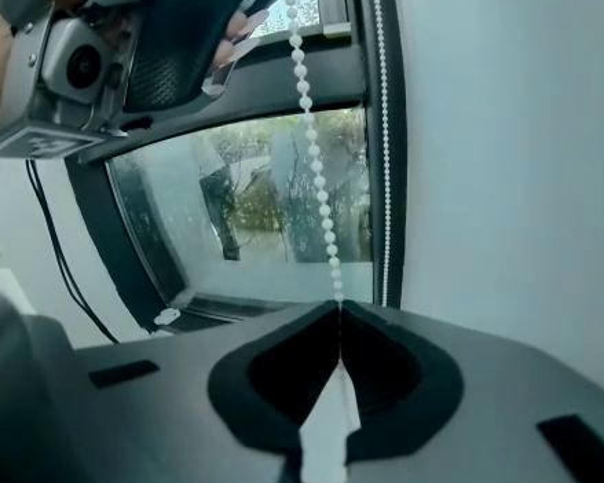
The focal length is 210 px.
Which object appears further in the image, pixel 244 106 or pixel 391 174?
pixel 244 106

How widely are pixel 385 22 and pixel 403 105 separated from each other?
0.281 feet

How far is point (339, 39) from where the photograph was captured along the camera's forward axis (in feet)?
0.559

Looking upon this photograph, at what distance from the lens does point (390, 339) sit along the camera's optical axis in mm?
70

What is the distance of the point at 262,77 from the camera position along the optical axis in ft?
0.723

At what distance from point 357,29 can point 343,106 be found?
0.330 feet

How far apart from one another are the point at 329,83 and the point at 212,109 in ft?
0.569

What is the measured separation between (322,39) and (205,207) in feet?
1.156

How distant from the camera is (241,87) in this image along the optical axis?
0.766 feet

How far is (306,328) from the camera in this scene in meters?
0.087

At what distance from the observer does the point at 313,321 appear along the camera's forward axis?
92mm

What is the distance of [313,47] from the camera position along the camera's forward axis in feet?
0.607

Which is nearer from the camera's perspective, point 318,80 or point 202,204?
point 318,80

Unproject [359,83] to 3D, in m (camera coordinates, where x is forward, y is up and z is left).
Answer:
(0.195, 0.187, -0.063)

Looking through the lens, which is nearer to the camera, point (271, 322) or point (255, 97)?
point (271, 322)

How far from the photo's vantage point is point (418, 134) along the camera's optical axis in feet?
0.528

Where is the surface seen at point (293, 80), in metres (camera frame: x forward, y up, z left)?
(0.213, 0.197, 0.018)
